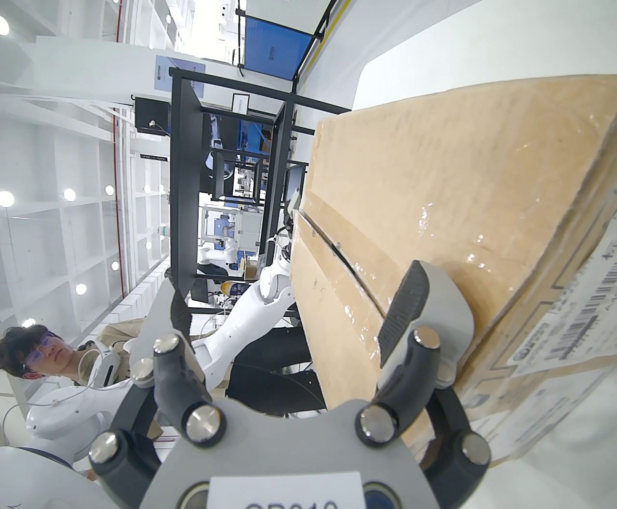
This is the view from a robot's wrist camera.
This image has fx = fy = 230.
the spot at (444,383) depth estimate: 7cm
the spot at (183,349) depth estimate: 8cm
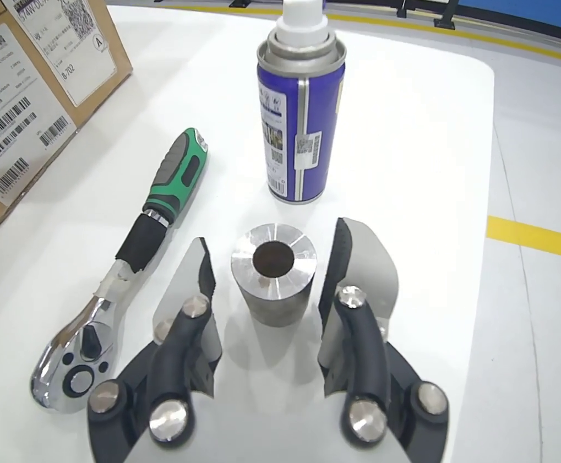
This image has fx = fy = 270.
the spot at (38,154) depth estimate: 22cm
the spot at (120,79) depth estimate: 28cm
